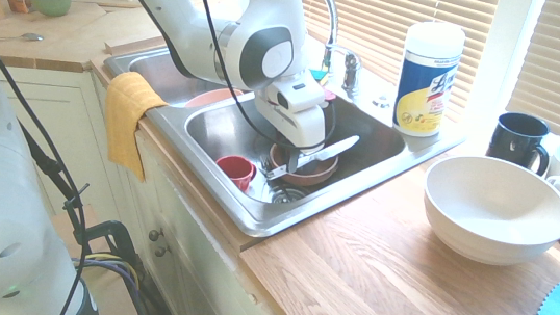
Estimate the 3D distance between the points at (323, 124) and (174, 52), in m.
0.256
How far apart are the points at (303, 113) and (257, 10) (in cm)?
17.1
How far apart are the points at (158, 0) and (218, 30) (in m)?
0.089
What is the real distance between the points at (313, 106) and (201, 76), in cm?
18.0
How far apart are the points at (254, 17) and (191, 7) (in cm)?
9.7
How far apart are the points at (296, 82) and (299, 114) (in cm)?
5.4
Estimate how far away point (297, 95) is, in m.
0.654
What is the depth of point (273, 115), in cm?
76.5
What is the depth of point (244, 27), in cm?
57.2
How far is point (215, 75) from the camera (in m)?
0.598
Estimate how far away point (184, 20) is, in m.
0.595
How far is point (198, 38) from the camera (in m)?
0.599
